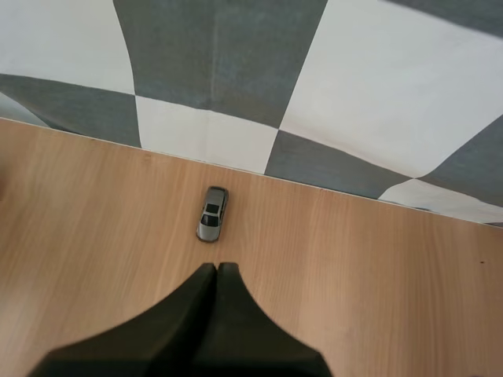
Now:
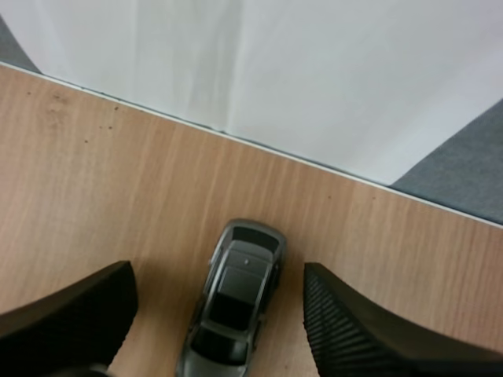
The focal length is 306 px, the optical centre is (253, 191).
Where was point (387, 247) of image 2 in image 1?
[263, 193]
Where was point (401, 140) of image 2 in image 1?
[255, 155]
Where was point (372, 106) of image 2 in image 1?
[243, 146]
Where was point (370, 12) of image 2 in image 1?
[233, 126]
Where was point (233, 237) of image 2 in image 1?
[210, 189]
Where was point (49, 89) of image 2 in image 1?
[144, 153]
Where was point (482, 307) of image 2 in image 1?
[300, 211]
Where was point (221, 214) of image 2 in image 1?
[205, 187]
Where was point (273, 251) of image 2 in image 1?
[222, 191]
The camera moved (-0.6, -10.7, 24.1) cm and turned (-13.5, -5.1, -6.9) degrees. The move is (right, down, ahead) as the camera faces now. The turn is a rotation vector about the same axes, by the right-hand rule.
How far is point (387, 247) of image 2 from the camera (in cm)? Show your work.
In image 1: (263, 193)
Lens distortion: small
Without the rotation = (263, 193) rotated by (13.5, 5.1, 6.9) degrees = (295, 122)
Shift in y = 122 - 247 = -125 px
Pixels from centre = 122 - 191 = -69 px
Depth = (focal length × move down - pixels from centre × move ahead) / shift = (306 × (-10.7) - (-69) × 24.1) / (-125) = (-3274.2 - (-1662.9)) / (-125) = -1611.3 / (-125) = 12.9 cm
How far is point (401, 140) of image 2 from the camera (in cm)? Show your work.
In image 1: (255, 155)
Lens distortion: small
Without the rotation = (255, 155) rotated by (13.5, 5.1, 6.9) degrees = (292, 80)
Shift in x = 292 - 401 = -109 px
Pixels from centre = 292 - 253 = 39 px
Depth = (focal length × move right - pixels from centre × move ahead) / shift = (306 × (-0.6) - 39 × 24.1) / (-109) = (-183.6 - 939.9) / (-109) = -1123.5 / (-109) = 10.3 cm
